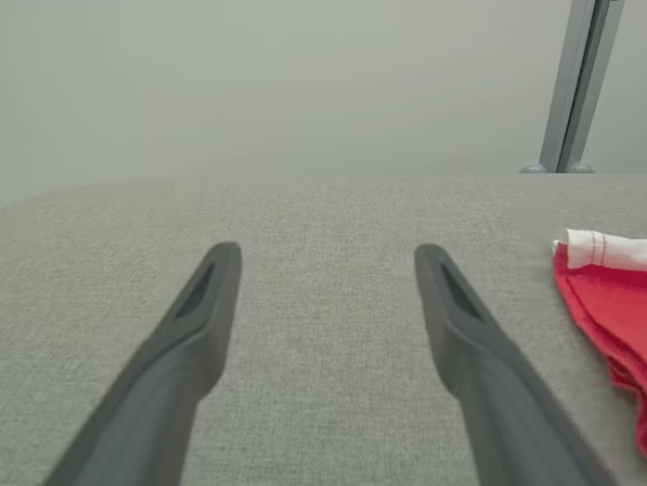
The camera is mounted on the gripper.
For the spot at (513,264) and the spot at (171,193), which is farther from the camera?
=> The spot at (171,193).
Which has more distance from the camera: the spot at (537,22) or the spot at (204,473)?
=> The spot at (537,22).
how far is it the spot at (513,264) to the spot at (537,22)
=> About 45.0 centimetres.
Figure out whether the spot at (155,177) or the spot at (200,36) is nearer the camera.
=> The spot at (200,36).
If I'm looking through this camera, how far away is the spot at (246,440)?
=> About 19.6 centimetres.
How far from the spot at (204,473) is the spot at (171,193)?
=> About 27.3 centimetres.
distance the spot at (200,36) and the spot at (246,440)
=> About 58.9 centimetres.
